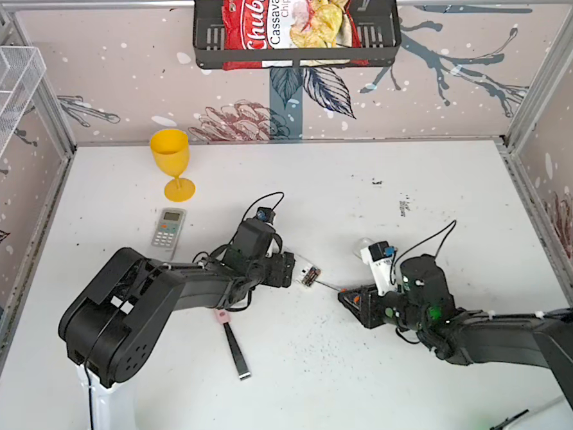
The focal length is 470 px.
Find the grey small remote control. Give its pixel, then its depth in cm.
(169, 227), 105.9 cm
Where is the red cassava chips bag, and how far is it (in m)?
(268, 20), 0.885 m
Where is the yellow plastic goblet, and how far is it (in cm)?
(171, 146), 104.8 cm
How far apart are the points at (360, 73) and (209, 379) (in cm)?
76.5
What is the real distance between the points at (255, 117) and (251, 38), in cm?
35.7
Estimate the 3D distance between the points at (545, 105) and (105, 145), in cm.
113.3
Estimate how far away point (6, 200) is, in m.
1.01
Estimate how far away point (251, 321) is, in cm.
91.0
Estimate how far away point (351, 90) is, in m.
1.17
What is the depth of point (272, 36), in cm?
89.2
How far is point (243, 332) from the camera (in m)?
0.90
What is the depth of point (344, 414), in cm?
81.7
